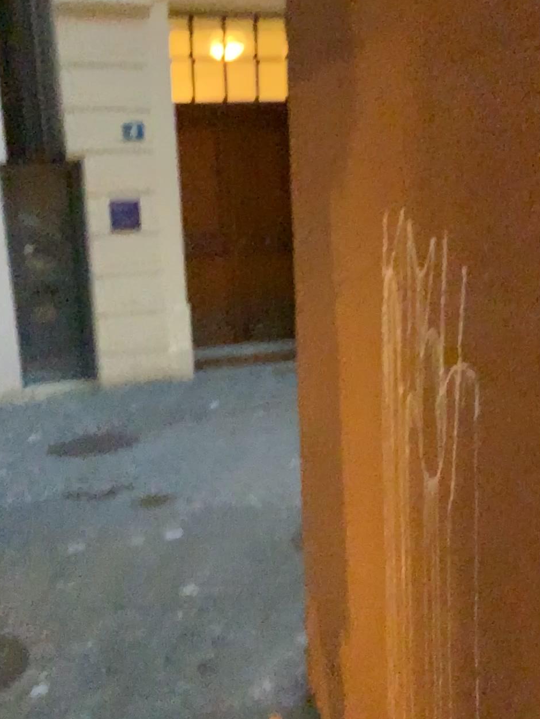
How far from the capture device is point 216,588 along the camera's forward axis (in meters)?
4.13

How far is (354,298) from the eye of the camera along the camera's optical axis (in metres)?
2.27

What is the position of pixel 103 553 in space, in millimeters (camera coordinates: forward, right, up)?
(4649, -837, -978)

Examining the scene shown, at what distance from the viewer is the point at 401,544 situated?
2.04 m

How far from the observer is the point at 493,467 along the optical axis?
1.57 meters

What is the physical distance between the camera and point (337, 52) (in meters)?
2.25

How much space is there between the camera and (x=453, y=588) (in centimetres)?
177

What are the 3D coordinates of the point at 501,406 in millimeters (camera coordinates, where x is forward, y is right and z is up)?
(1525, 384, -78)

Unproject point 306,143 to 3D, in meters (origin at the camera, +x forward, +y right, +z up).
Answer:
(2.52, 0.10, 0.59)

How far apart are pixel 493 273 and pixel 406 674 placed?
1.04 metres

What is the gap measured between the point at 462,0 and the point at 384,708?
1.65m

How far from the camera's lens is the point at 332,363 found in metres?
2.48

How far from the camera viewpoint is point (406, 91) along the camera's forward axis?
6.02ft

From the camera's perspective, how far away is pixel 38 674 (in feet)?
11.3
